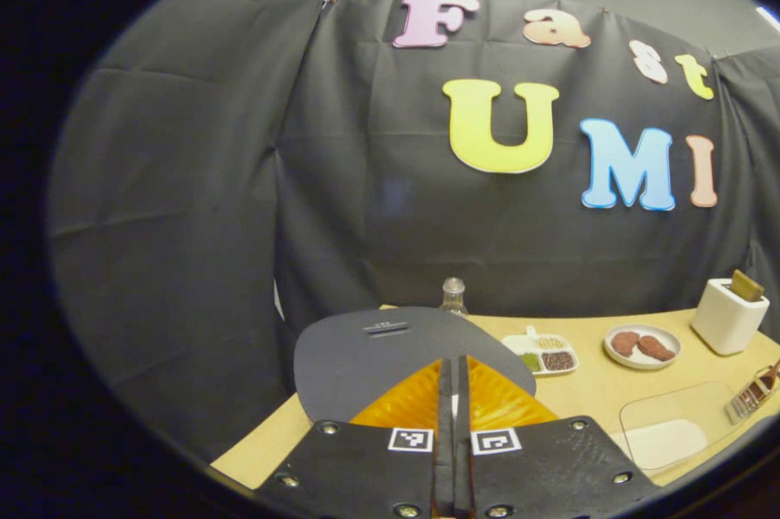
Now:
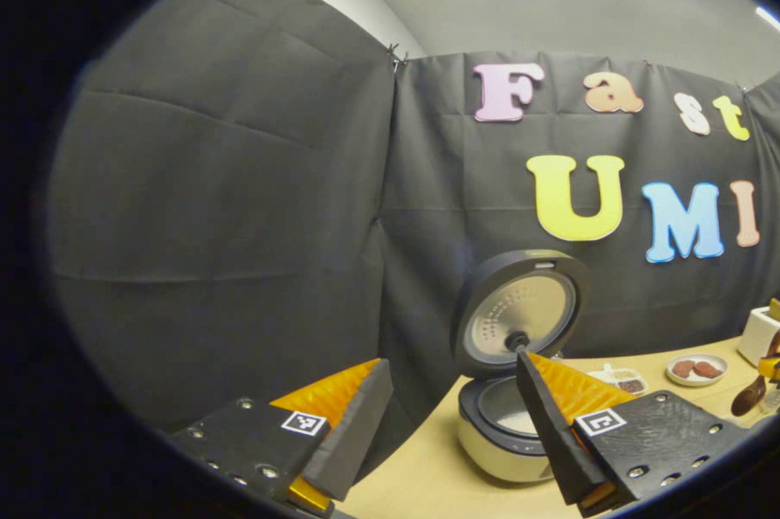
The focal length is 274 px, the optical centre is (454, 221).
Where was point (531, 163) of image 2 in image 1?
[448, 86]
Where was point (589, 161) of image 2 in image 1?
[517, 88]
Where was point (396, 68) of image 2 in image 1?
[324, 6]
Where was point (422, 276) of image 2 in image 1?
[319, 215]
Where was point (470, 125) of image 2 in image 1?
[387, 51]
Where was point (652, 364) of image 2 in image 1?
[586, 332]
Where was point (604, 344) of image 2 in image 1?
[527, 300]
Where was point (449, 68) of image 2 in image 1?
[377, 2]
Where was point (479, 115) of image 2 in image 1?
[398, 41]
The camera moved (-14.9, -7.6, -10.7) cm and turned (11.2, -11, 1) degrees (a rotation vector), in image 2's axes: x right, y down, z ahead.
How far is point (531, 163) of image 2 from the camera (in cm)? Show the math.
Same point in image 1: (448, 86)
Lens distortion: too large to triangulate
Depth by eye ≈ 91.2 cm
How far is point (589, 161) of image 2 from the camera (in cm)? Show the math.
Same point in image 1: (517, 88)
Lens distortion: too large to triangulate
Depth by eye ≈ 86.2 cm
